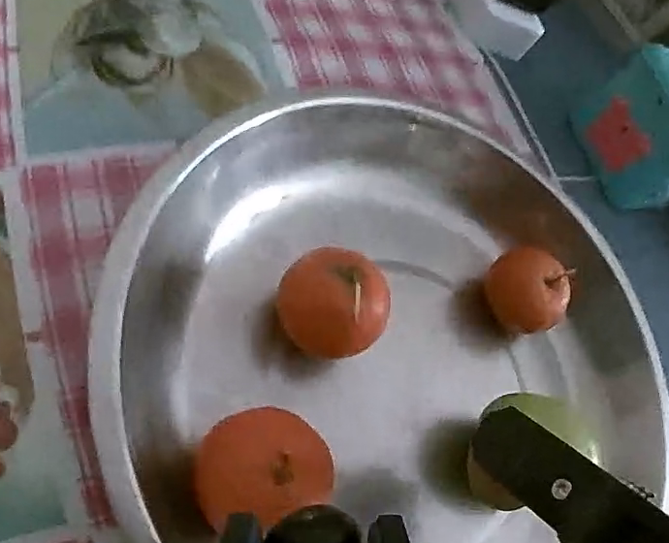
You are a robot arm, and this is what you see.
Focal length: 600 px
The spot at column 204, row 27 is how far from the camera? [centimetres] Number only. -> 25.1
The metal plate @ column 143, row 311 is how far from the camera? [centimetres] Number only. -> 15.8
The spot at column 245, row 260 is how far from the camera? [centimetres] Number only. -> 20.5
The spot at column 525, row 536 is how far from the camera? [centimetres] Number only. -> 20.6
